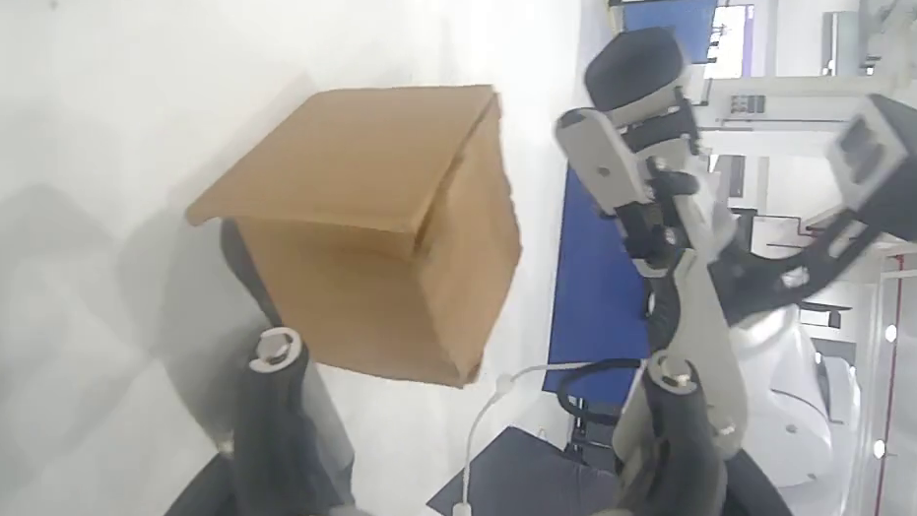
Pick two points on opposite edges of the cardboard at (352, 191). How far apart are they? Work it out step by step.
True size ≈ 10.9 cm
Opposite edges: (351, 89), (355, 369)
Size in pixels = sqrt((355 - 351)^2 + (369 - 89)^2) = 280 px
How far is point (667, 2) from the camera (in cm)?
445.7
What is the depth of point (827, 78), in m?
5.23
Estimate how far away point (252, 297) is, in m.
0.18
